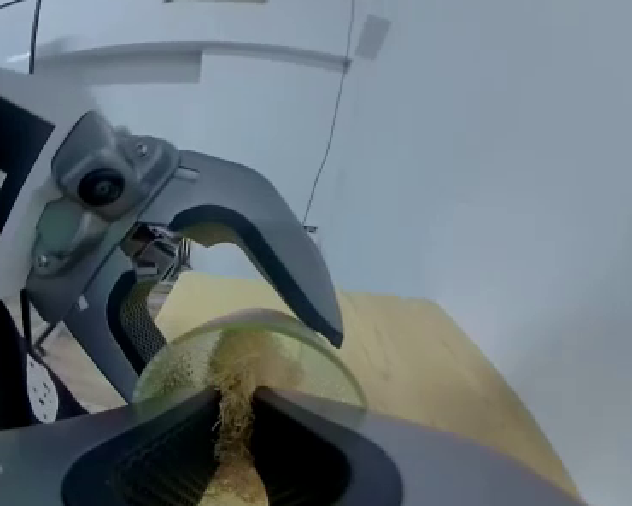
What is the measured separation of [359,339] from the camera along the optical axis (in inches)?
17.72

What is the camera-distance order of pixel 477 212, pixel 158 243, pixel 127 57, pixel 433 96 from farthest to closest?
pixel 127 57, pixel 433 96, pixel 477 212, pixel 158 243

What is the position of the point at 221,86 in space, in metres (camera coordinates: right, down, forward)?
(-0.387, -0.769, 1.011)

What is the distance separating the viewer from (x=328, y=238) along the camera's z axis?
1357mm

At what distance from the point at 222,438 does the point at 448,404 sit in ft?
1.280

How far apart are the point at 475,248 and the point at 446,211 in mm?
138

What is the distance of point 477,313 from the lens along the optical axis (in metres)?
0.542

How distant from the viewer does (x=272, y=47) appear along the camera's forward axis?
969 millimetres

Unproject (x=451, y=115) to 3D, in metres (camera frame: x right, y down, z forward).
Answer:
(0.373, -0.355, 0.647)

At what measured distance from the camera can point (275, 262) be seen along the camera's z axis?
111 mm

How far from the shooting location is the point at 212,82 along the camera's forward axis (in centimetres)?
99.4

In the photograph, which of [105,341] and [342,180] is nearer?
[105,341]

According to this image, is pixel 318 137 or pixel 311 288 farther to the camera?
pixel 318 137

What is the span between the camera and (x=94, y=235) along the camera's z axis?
0.081 metres

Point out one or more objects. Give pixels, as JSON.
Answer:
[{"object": "cup", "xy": [286, 354]}]

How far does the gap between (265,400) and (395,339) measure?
1.431 ft

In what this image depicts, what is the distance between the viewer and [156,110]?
1.016m

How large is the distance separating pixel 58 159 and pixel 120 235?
41mm
